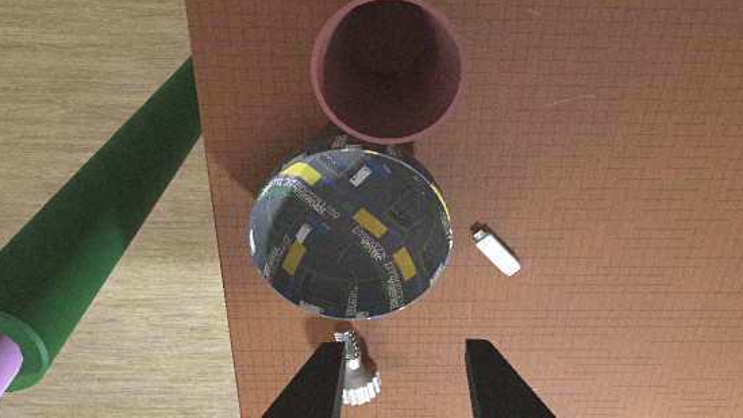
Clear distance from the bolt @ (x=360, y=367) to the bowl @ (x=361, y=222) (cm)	4.3
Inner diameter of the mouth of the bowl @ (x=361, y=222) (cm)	12.8
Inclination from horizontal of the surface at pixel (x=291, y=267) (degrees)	71
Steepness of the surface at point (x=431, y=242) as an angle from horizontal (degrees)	68
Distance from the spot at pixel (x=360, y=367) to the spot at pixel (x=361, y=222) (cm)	12.6
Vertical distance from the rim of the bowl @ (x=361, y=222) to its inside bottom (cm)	5.2
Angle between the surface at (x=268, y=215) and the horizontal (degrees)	65
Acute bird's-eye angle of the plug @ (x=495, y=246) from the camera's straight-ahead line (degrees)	44
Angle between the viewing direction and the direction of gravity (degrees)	31
